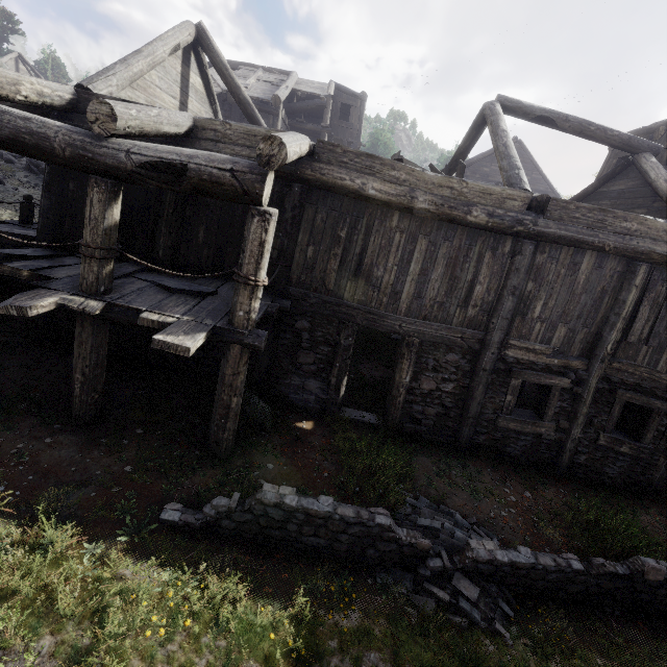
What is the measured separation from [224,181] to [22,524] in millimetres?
4864

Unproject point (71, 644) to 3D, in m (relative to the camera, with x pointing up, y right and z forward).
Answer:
(-2.84, -2.39, 3.04)

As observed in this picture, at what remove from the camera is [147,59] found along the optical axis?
26.2ft

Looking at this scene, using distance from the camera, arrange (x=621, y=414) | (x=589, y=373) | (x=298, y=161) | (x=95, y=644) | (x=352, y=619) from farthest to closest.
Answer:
(x=621, y=414), (x=589, y=373), (x=298, y=161), (x=352, y=619), (x=95, y=644)

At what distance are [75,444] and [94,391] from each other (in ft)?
2.75

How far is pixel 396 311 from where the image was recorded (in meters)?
7.19

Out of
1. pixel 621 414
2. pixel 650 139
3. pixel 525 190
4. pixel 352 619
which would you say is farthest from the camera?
pixel 650 139

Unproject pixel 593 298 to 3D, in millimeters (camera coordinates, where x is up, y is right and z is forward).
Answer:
(733, 5458, 7000)

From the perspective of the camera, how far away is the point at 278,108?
707 inches

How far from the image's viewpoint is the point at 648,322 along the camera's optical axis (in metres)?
7.11

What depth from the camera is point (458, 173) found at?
1001 cm

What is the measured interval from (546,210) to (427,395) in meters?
4.50

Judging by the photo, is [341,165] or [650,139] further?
[650,139]

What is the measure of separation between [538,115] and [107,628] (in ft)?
46.7

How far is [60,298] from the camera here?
4.68 m

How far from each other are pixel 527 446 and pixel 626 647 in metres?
3.84

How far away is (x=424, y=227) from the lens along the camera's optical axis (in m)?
6.76

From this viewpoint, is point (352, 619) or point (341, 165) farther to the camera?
point (341, 165)

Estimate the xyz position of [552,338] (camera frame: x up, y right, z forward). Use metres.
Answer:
(-0.10, 4.79, 7.28)

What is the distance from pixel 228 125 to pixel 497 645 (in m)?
9.03

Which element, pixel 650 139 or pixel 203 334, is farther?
pixel 650 139

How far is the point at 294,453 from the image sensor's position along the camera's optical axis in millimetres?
6371

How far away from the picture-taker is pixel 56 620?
3178 millimetres
